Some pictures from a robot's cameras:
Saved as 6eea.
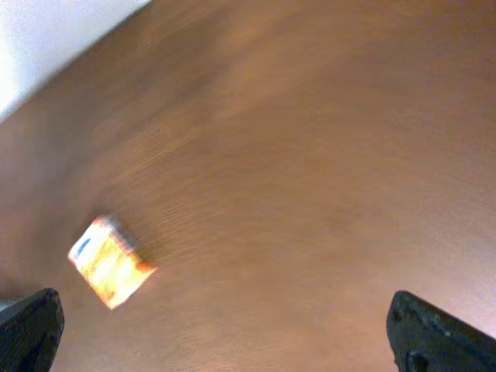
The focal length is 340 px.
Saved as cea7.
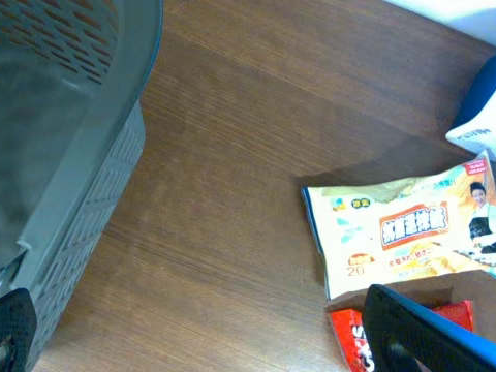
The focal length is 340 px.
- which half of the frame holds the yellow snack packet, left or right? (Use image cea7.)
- Right.
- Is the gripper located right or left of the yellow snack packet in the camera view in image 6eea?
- Right.
